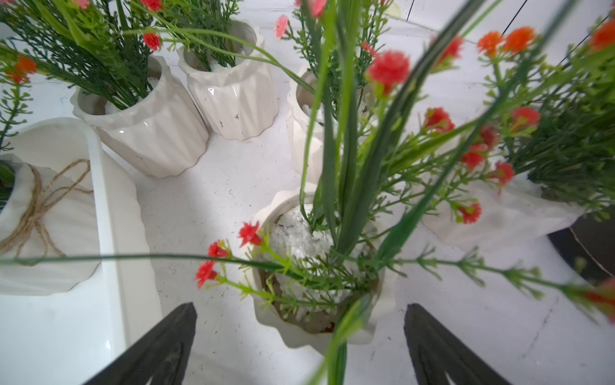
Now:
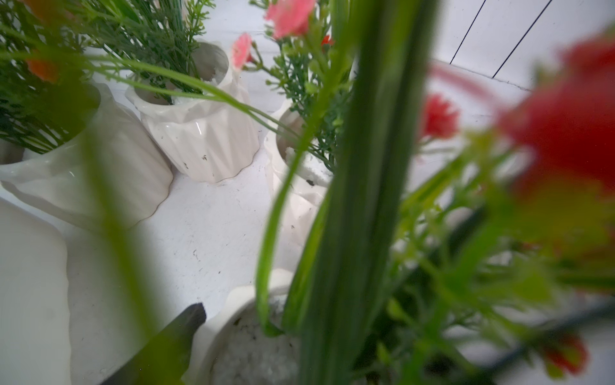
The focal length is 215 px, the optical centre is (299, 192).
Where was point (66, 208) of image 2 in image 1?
[139, 152]
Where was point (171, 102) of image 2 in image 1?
[211, 71]
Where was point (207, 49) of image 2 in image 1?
[238, 26]
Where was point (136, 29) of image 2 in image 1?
[196, 11]
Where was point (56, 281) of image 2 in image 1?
[134, 206]
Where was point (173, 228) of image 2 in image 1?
[213, 174]
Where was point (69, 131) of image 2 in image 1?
[142, 92]
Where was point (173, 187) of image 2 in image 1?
[209, 143]
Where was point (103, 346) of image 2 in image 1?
[170, 252]
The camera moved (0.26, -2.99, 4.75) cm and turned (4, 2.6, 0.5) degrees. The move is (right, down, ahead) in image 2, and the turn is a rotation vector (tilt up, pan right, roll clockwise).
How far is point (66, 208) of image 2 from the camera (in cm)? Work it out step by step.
In image 1: (139, 152)
Lens distortion: small
Corrected for the turn = (139, 152) rotated by (-4, -2.6, -0.5) degrees = (125, 168)
Parallax in x = 125 − 66 = 59 px
Pixels from centre = 125 − 299 = -174 px
Depth = (focal length × move right − pixels from centre × move ahead) / parallax = (215 × 0.26 − (-174) × 4.75) / 59 = (55.9 − (-826.5)) / 59 = 882.4 / 59 = 15.0 cm
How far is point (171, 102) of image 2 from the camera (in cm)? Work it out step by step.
In image 1: (211, 71)
Lens distortion: small, but non-square pixels can throw off triangulation
Estimated depth ≈ 17.1 cm
